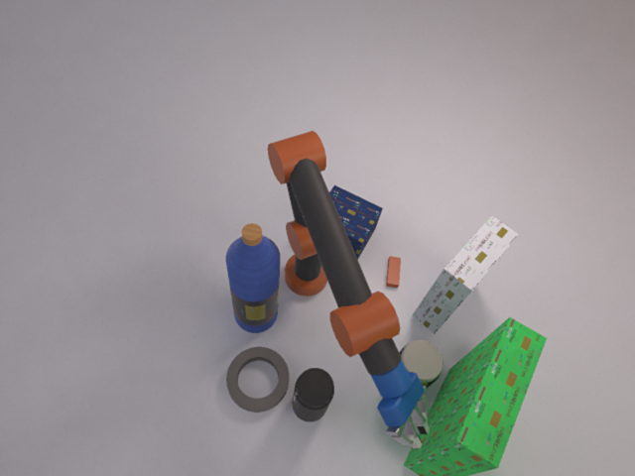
Which is closer to where the photo was taken from, the block at (393, 272) or the bottle at (254, 280)?
(A) the block
(B) the bottle
(B)

Tell me how much more distant the box at (463, 273) is than the spot at (408, 383).
(A) 7.6 cm
(B) 31.3 cm
(C) 19.5 cm
(D) 12.1 cm
(D)

From where this photo was taken, how far away is the spot at (237, 427)?
(A) 25.6 cm
(B) 14.0 cm
(C) 46.8 cm
(D) 85.3 cm
(D)

Pick the nearer of the spot at (278, 371) and the spot at (124, 72).
(A) the spot at (278, 371)
(B) the spot at (124, 72)
(A)

